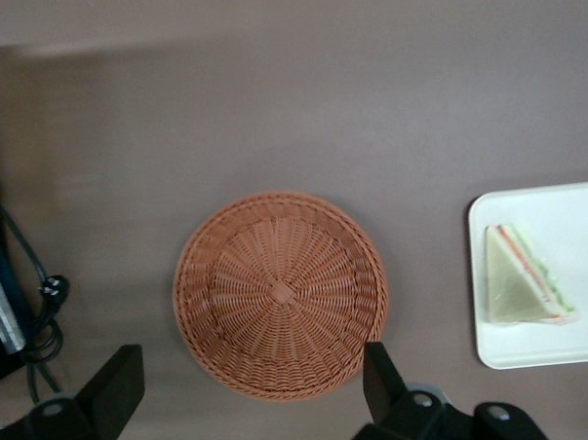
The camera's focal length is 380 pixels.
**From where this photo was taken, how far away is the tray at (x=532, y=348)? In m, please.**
~0.553 m

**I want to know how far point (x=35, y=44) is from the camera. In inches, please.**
~22.1 in

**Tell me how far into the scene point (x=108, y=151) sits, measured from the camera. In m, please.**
~0.566 m

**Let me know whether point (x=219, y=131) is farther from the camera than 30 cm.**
yes

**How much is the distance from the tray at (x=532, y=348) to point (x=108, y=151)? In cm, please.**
~69.8 cm

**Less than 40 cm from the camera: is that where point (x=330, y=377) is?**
no

